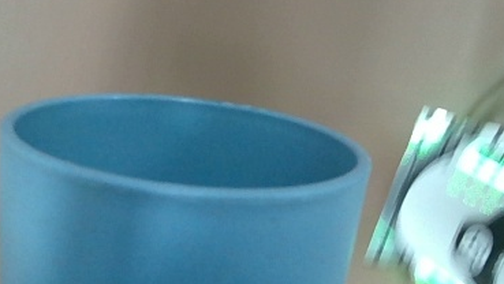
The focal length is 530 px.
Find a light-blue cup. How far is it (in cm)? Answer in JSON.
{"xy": [175, 232], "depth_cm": 7.9}
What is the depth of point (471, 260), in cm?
54.9
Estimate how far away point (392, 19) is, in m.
0.58
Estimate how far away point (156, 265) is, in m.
0.08
